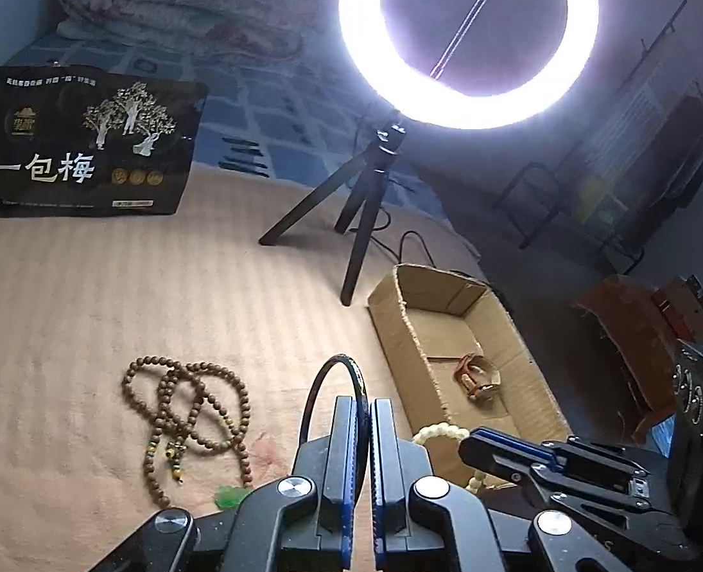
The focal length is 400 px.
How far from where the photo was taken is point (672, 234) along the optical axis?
2.30 metres

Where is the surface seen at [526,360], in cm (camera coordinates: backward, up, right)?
(-43.8, -8.8, 21.1)

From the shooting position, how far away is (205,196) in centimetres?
46.1

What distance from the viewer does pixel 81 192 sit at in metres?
0.33

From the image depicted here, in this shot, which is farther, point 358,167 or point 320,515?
point 358,167

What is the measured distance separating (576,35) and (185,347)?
47.9 centimetres

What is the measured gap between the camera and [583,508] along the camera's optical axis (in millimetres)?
136

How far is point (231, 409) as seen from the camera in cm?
29.6

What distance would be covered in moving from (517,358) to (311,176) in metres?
0.43

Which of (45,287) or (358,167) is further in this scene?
(358,167)

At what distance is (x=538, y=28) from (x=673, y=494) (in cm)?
39.2

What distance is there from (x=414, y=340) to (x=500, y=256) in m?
1.43

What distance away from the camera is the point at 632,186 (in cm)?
188.2

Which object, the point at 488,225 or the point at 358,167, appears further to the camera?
the point at 488,225

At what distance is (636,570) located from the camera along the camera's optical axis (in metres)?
0.10

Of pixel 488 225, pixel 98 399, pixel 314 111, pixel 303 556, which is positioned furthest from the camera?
pixel 488 225

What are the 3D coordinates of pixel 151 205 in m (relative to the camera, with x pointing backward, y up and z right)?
(-0.387, 0.089, -0.217)

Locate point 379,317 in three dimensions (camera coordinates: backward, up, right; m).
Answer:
(-0.429, -0.034, 0.030)

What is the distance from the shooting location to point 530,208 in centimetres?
213.6

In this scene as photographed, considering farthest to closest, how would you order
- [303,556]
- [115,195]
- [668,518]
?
[115,195] → [668,518] → [303,556]

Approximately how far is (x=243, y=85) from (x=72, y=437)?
2.767 feet

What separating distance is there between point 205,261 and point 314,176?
12.44 inches

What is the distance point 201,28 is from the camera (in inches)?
31.52
